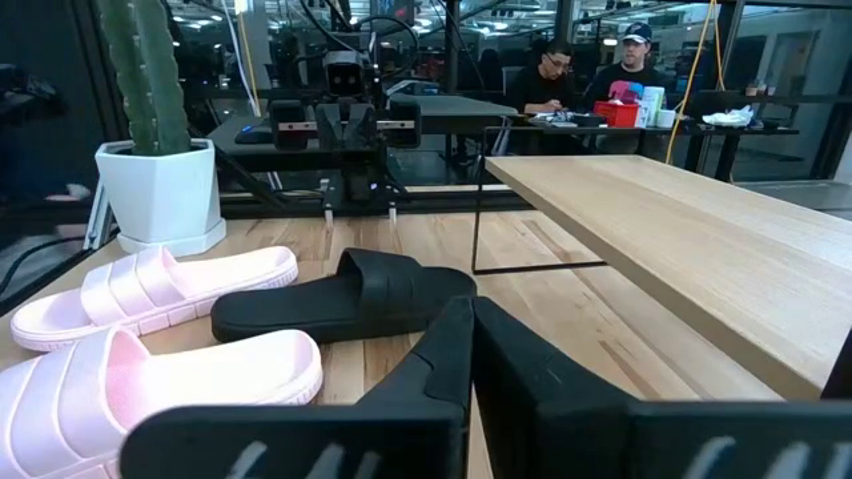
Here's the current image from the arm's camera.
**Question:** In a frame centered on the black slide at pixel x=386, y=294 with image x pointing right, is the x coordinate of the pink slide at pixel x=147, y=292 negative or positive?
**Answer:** negative

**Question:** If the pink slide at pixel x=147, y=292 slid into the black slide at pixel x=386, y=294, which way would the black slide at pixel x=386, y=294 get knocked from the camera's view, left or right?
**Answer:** right

